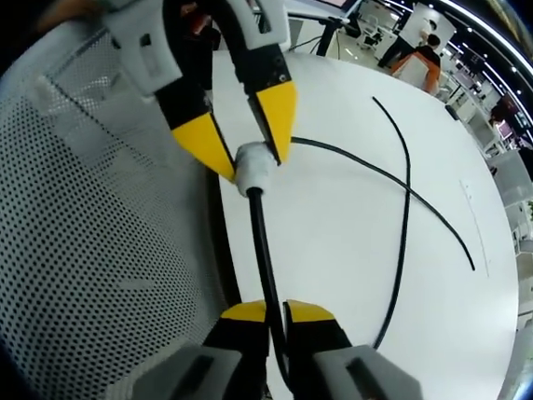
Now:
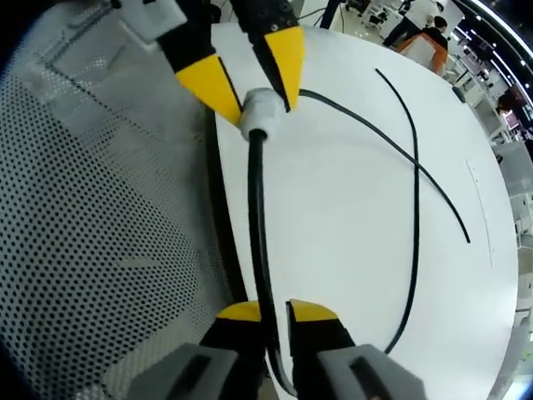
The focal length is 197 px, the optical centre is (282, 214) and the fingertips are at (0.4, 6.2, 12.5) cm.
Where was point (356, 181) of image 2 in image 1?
[349, 210]
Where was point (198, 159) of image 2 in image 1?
[197, 184]
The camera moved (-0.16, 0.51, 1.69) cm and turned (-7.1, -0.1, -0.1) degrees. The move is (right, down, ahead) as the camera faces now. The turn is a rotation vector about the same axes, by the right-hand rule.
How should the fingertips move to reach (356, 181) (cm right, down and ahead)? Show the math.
Same point in image 1: (349, 210)
Lens distortion: small
Corrected for the turn = (349, 210) rotated by (7.1, 0.1, 0.1) degrees = (350, 185)
Parallax in x = 350 − 356 = -6 px, too small to triangulate
Depth by eye ≈ 21.7 cm
Right of the camera ≈ 8.7 cm
Down from the camera ≈ -3.9 cm
Offset = (right, down, depth) − fingertips = (8.7, -3.9, 21.7) − (0.4, 6.2, 12.5) = (8.3, -10.1, 9.2) cm
Between the fingers? no
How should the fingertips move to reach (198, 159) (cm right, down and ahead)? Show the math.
Same point in image 1: (197, 184)
Lens distortion: small
Corrected for the turn = (197, 184) rotated by (7.1, 0.1, 0.1) degrees = (195, 158)
Parallax in x = 195 − 198 = -3 px, too small to triangulate
Depth by eye ≈ 19.4 cm
Right of the camera ≈ -9.1 cm
Down from the camera ≈ -5.9 cm
Offset = (right, down, depth) − fingertips = (-9.1, -5.9, 19.4) − (0.4, 6.2, 12.5) = (-9.5, -12.1, 6.9) cm
Between the fingers? no
